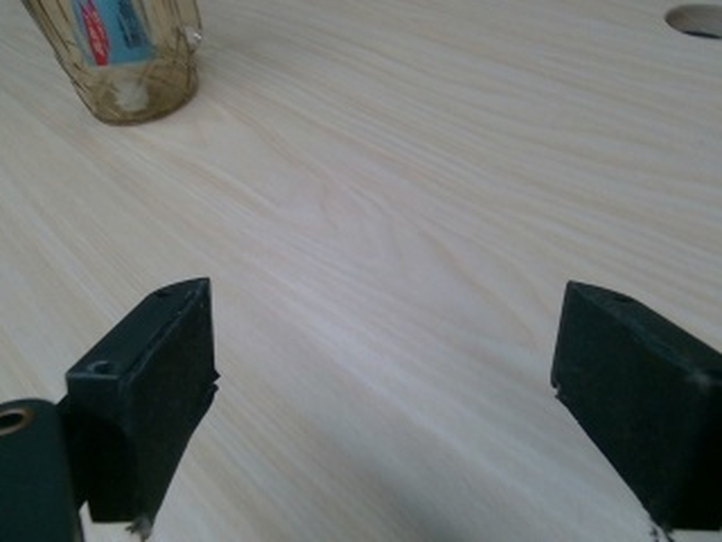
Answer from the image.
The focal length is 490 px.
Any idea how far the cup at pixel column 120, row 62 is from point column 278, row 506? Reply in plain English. Straight-line distance, the cup at pixel column 120, row 62 to point column 278, row 506: 9.4 in.
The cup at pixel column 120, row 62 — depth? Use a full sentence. From where the picture was taken, the cup at pixel column 120, row 62 is about 10.2 in away.
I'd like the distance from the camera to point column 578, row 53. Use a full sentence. Point column 578, row 53 lies at roughly 11.9 in from the camera.
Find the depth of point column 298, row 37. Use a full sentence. From the viewpoint of this photo, point column 298, row 37 is 13.5 in away.
